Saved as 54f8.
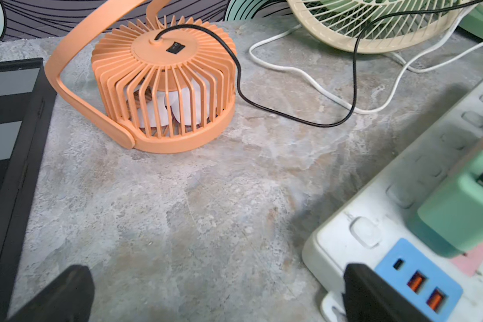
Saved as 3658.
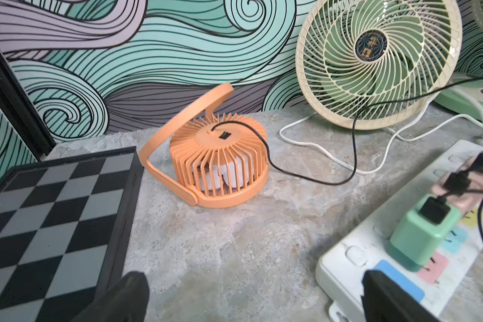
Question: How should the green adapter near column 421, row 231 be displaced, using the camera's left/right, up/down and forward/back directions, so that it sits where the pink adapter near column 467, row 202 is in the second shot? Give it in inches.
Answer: right 1.7in, up 0.7in and forward 0.5in

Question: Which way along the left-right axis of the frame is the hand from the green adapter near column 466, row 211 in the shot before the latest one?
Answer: left

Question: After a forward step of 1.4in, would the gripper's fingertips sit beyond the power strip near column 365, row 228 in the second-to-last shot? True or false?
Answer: false

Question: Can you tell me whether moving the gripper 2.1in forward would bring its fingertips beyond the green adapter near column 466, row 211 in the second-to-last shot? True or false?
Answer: true

